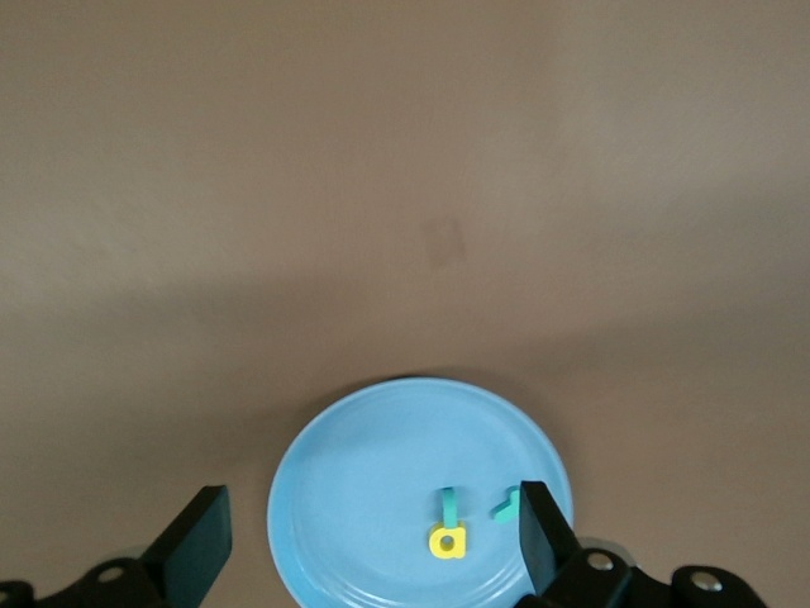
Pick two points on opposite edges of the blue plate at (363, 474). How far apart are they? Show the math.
Actual size ≈ 19.1 cm
Edges: (271, 492), (570, 492)
Apparent size = 570 - 271 = 299 px
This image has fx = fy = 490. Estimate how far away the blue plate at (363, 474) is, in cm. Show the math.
Depth = focal length * actual size / apparent size = 490 * 19.1 / 299 = 31.3 cm
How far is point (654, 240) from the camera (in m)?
0.31
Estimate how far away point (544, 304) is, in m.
0.32
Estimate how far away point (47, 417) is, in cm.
32.1
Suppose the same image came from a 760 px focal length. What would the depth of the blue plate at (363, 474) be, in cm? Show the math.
Depth = focal length * actual size / apparent size = 760 * 19.1 / 299 = 48.5 cm
